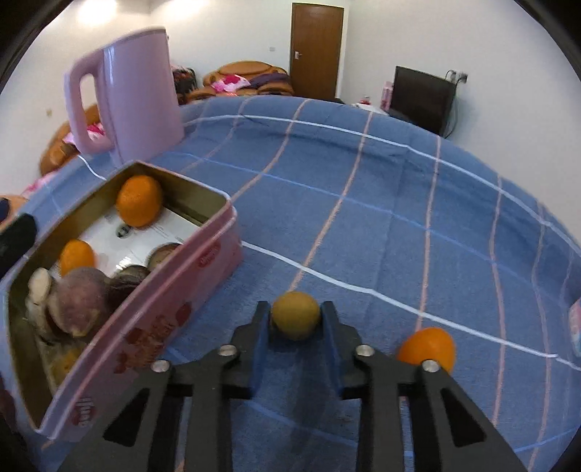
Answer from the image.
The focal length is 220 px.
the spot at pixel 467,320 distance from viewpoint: 123 millimetres.
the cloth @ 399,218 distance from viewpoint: 189 millimetres.
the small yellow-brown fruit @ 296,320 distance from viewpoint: 104 millimetres.
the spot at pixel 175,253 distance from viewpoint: 96 millimetres.
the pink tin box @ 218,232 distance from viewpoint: 118 millimetres.
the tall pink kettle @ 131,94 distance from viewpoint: 186 millimetres.
